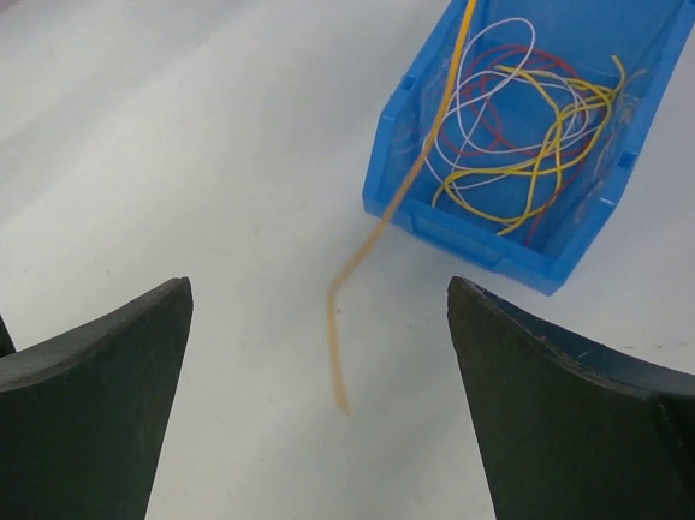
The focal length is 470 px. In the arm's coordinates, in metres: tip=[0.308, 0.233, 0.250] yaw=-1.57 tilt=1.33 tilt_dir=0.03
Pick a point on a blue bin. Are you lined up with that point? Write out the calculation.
Blue bin: pixel (598, 0)
Going straight down, the gripper lands at: (366, 384)
Offset right in the image ≈ 0.200 m
Offset up in the image ≈ 0.274 m
Image right, in the arm's axes = (cos(yaw), sin(yaw)) = (cos(-1.57), sin(-1.57)) = (0.001, -1.000)
Image up, in the arm's axes = (-sin(yaw), cos(yaw)) = (1.000, 0.001)
Move = offset right × image right + offset up × image up = 0.200 × (0.001, -1.000) + 0.274 × (1.000, 0.001) = (0.274, -0.200) m
Goal = tip + move = (0.308, 0.233) + (0.274, -0.200) = (0.582, 0.033) m
Distance to move = √(0.274² + (-0.200)²) = 0.339 m
Lined up (within 0.02 m)? 0.339 ≥ 0.02, so no
